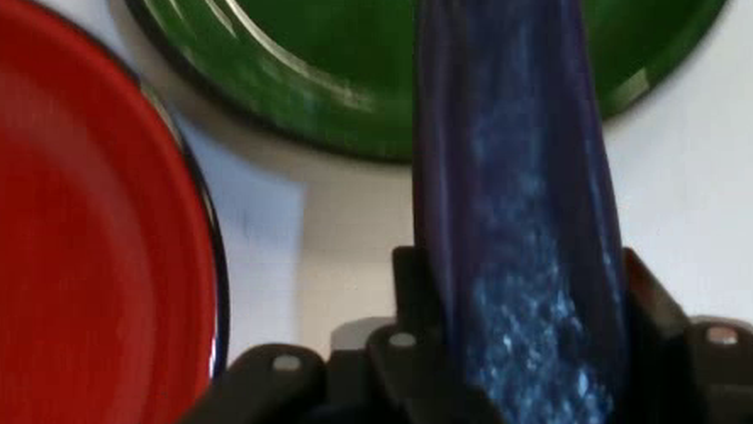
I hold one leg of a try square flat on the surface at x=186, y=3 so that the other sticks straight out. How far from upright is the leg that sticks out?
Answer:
46 deg
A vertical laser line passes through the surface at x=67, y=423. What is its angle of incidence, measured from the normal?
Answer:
1 deg
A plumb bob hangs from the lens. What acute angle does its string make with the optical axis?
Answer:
15 deg
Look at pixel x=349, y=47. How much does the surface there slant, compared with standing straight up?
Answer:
88 deg
